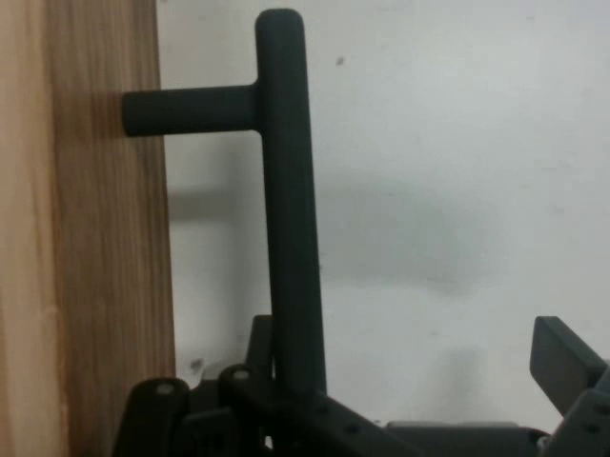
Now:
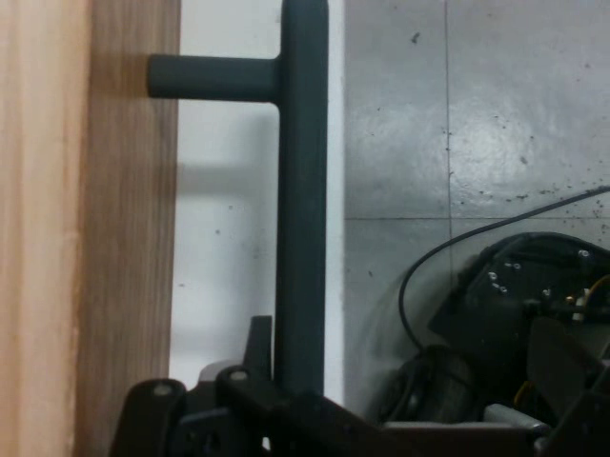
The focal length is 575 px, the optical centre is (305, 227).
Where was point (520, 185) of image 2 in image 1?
out of view
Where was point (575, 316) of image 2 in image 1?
out of view
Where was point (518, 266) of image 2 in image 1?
out of view
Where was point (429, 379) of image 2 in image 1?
out of view
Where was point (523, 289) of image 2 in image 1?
out of view
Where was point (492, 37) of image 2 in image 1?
out of view
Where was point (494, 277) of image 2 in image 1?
out of view
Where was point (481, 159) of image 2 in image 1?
out of view
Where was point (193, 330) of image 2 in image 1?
out of view
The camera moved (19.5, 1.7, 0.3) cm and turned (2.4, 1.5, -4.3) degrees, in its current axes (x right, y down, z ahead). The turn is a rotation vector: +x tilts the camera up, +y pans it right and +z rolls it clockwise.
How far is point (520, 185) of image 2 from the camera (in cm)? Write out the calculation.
In image 1: out of view, so can't triangulate
Depth by eye ≈ 83.7 cm
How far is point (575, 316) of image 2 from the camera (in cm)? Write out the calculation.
In image 1: out of view, so can't triangulate
Depth by eye ≈ 65.8 cm
